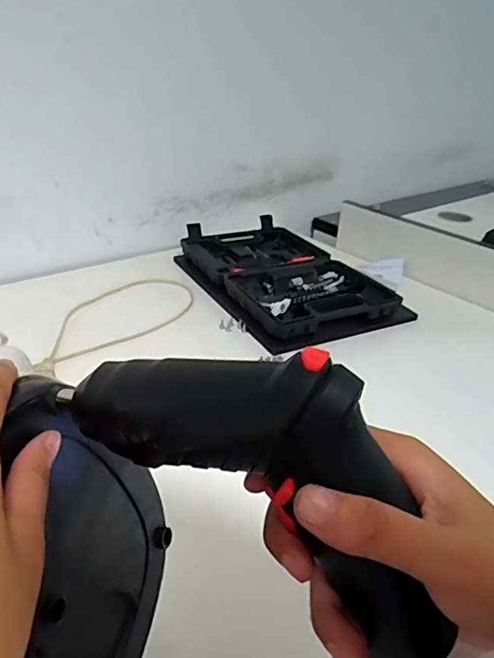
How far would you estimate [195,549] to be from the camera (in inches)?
14.24

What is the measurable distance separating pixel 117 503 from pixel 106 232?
25.61 inches

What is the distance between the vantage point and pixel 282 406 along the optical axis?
0.177m

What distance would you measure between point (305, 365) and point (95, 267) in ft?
2.407

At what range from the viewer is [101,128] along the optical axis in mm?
809

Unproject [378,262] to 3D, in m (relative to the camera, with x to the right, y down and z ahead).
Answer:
(0.235, -0.118, 0.899)

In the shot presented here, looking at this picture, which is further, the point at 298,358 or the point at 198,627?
the point at 198,627

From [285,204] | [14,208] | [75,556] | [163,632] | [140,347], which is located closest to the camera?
[75,556]

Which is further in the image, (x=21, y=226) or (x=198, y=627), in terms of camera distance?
(x=21, y=226)

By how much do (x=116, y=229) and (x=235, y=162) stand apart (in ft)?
0.887

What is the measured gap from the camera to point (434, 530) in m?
0.171

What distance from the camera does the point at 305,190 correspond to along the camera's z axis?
114.8 centimetres

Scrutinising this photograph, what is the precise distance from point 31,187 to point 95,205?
0.350 feet

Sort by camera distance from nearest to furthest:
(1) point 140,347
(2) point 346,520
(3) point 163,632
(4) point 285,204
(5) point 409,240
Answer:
(2) point 346,520, (3) point 163,632, (1) point 140,347, (5) point 409,240, (4) point 285,204

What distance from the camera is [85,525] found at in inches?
9.82

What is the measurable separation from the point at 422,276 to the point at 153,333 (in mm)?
462

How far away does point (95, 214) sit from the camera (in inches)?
32.54

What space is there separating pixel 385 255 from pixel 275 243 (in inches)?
7.74

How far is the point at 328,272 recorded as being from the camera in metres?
0.808

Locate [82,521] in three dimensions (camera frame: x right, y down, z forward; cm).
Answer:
(-8.0, 9.4, 24.7)

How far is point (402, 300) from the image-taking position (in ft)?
2.400

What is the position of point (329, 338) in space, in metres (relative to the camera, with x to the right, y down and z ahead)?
(0.110, 0.013, 0.674)

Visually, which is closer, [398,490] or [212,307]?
[398,490]
